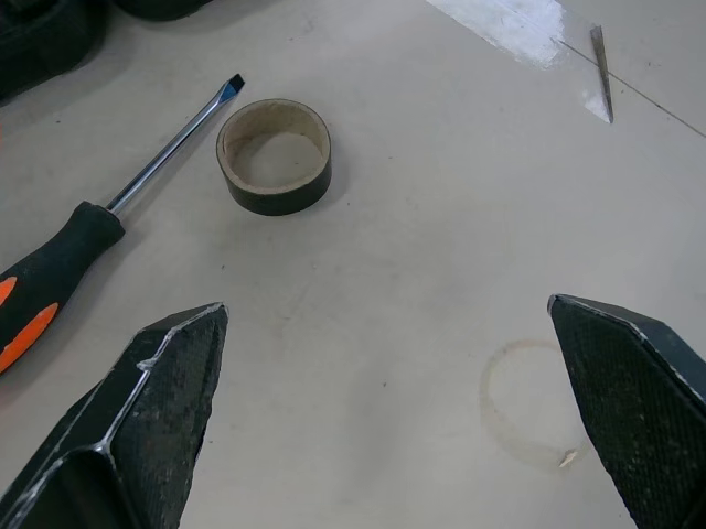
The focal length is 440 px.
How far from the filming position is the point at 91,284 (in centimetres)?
17.6

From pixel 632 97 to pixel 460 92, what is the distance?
90 millimetres

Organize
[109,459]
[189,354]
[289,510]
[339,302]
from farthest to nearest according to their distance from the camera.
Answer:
[339,302], [289,510], [189,354], [109,459]

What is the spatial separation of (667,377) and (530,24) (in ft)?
0.781

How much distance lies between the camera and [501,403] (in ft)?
0.532

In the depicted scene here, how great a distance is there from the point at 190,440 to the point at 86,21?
22.3 cm

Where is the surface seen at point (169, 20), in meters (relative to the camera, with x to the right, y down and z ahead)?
(-0.096, -0.131, 0.232)

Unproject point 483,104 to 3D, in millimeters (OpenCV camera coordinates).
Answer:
(68, -80, 218)

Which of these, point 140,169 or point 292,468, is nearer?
point 292,468

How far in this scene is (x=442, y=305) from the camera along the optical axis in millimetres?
177

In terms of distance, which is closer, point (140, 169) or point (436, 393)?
point (436, 393)

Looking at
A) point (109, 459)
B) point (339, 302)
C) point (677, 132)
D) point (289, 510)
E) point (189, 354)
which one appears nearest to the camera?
point (109, 459)

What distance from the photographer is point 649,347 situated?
0.226ft

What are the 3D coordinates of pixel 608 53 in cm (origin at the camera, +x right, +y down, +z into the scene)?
(14.1, -11.4, 23.4)

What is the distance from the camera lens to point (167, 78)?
21.9 cm

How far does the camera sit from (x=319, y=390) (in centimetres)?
16.3

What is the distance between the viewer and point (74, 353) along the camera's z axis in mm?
165

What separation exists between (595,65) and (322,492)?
0.246 metres

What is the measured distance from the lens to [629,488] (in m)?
0.072

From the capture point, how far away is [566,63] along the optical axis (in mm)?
231

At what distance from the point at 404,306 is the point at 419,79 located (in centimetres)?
12.1

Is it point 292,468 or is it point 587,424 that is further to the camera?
point 292,468

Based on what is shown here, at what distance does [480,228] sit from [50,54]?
0.707ft
